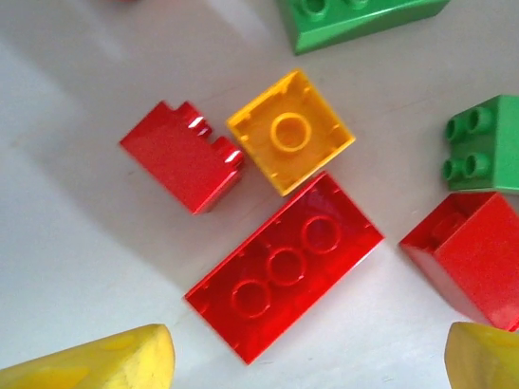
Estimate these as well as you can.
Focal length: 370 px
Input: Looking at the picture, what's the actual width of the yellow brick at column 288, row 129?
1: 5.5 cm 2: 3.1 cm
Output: 2
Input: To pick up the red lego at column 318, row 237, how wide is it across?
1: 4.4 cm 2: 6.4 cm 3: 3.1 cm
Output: 3
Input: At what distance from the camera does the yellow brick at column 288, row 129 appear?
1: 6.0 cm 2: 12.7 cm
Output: 2
